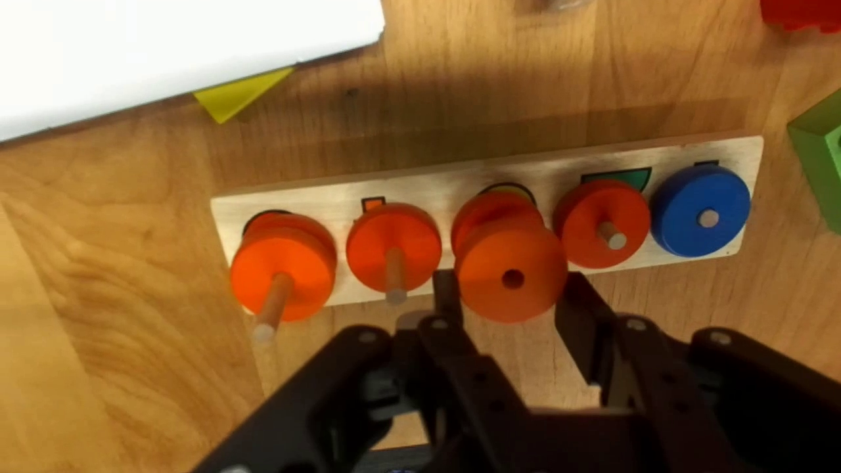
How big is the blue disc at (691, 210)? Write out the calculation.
Physical size ≈ 3.7 cm
Endpoints: (651, 216), (751, 203)
Size in pixels = √((751 − 651)² + (216 − 203)²) = 101 px
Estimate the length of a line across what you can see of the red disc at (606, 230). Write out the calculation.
Physical size ≈ 3.5 cm
Endpoints: (584, 182), (621, 263)
Size in pixels = √((621 − 584)² + (263 − 182)²) = 89 px
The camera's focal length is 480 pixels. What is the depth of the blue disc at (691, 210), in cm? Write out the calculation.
Depth = focal length × physical size / size in pixels = 480 × 3.7 / 101 = 17.6 cm
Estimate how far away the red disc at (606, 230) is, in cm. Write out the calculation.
Depth = focal length × physical size / size in pixels = 480 × 3.5 / 89 = 18.9 cm
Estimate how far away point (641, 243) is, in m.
0.186
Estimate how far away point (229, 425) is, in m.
0.244
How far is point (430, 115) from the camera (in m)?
0.182
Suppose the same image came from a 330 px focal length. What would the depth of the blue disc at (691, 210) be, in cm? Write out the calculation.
Depth = focal length × physical size / size in pixels = 330 × 3.7 / 101 = 12.1 cm
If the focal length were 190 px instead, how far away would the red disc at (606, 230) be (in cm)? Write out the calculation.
Depth = focal length × physical size / size in pixels = 190 × 3.5 / 89 = 7.5 cm
